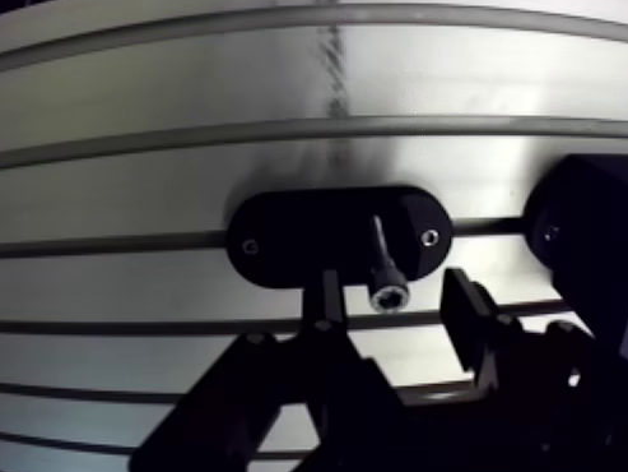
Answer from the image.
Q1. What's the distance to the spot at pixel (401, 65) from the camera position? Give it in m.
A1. 0.200m

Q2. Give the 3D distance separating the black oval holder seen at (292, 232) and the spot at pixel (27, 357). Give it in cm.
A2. 18.9cm

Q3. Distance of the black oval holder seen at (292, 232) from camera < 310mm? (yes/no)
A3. yes

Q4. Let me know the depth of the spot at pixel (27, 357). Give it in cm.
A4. 25.9cm

